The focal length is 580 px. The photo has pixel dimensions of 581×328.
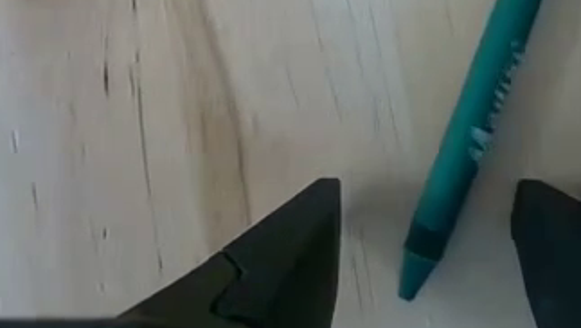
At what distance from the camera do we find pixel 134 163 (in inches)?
4.79

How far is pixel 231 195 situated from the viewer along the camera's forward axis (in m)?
0.12

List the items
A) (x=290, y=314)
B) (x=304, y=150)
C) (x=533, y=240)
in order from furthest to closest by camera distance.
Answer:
(x=304, y=150), (x=533, y=240), (x=290, y=314)

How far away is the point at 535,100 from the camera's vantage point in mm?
103

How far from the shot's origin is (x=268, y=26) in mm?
113

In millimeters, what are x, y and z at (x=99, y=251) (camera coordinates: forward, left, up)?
(125, 37, -17)

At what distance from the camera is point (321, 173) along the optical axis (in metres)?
0.11

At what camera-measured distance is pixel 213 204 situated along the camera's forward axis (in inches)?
4.67

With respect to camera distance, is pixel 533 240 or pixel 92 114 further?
pixel 92 114

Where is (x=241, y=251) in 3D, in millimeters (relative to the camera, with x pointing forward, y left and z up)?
(78, 6, -11)

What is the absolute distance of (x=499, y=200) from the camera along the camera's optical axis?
0.11 metres

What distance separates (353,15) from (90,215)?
0.07 metres

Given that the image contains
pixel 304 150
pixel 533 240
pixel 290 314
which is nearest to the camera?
pixel 290 314

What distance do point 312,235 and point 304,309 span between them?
1.0cm

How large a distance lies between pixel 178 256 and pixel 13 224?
1.38 inches

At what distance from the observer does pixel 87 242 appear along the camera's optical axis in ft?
0.41

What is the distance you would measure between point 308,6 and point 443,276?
2.27 inches

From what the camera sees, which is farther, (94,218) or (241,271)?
(94,218)

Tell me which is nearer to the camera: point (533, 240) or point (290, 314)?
point (290, 314)

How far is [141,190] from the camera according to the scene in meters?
0.12

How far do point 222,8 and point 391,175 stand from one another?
0.152 feet

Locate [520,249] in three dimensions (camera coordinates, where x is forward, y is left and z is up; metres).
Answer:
(0.098, -0.040, -0.015)

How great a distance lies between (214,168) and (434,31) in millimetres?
50
